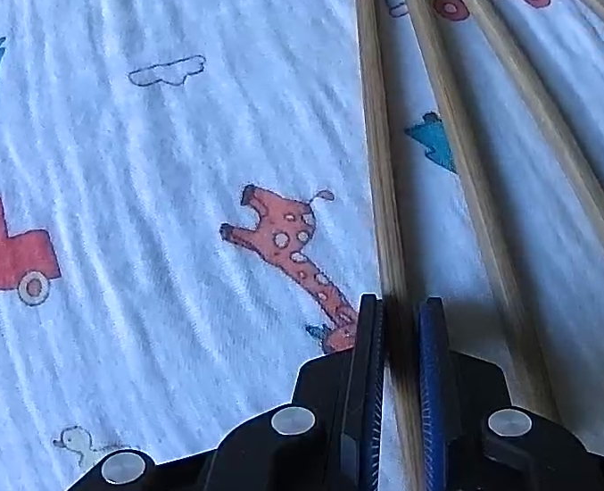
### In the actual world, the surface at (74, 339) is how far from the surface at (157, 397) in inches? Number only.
1.0

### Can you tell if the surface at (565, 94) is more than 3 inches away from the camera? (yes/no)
Yes.

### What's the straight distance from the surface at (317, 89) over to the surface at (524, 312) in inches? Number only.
3.2

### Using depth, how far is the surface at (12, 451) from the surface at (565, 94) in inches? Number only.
7.3

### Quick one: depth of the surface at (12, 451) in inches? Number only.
4.8

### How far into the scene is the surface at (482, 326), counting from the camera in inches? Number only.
5.1

